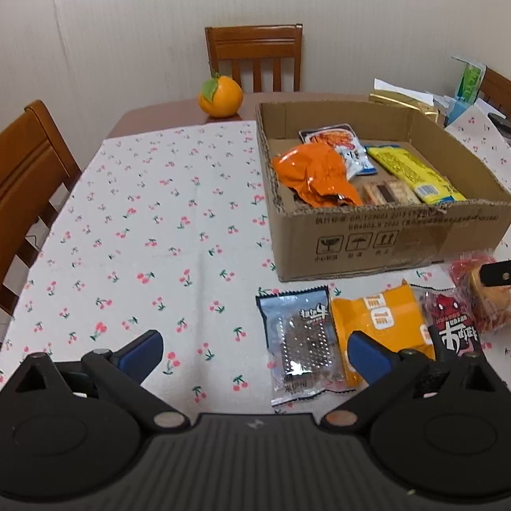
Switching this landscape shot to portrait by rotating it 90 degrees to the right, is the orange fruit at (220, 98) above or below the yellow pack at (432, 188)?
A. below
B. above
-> B
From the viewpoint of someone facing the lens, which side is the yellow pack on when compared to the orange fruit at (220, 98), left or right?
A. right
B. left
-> B
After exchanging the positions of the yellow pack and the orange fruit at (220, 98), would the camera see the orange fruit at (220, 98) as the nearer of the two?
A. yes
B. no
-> A
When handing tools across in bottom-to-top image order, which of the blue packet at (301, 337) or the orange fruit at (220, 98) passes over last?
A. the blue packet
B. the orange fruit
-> B
